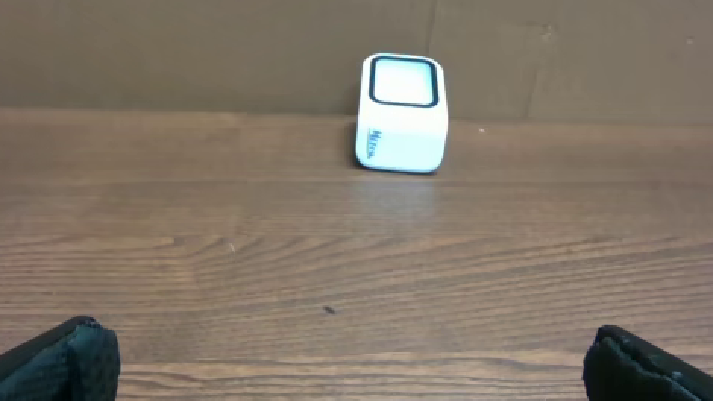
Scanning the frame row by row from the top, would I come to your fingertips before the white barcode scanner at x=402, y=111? No.
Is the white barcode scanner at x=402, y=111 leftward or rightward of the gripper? Right.
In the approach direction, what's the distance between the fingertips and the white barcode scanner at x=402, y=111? 400 mm.
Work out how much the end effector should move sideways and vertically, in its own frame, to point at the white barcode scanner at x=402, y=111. 56 mm right / 90 mm down.
